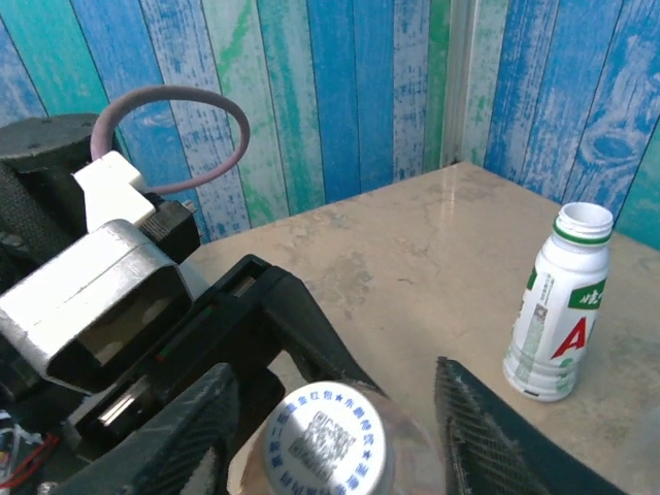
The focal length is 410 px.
Which side of the white-labelled bottle at pixel x=557, y=321 do I nudge, right or left, so it ends up closer to the middle of the image?

right

Of the cap at pixel x=325, y=444 or the white-labelled bottle at pixel x=557, y=321, which one would someone be wrong to call the one on the right in this photo?

the cap

